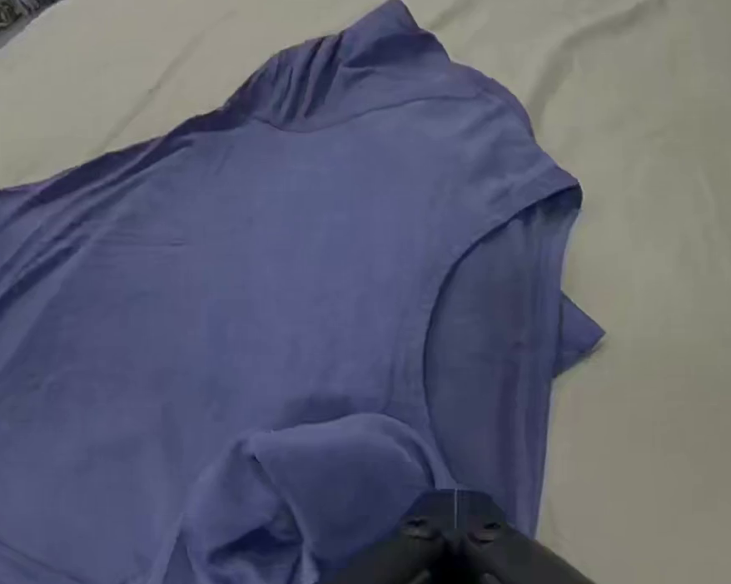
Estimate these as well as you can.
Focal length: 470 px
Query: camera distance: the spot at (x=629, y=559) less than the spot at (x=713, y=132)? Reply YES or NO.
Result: YES
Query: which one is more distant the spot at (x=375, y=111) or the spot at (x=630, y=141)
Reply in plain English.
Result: My answer is the spot at (x=375, y=111).
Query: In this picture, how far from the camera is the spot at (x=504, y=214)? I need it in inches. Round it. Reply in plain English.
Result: 10 inches, roughly.
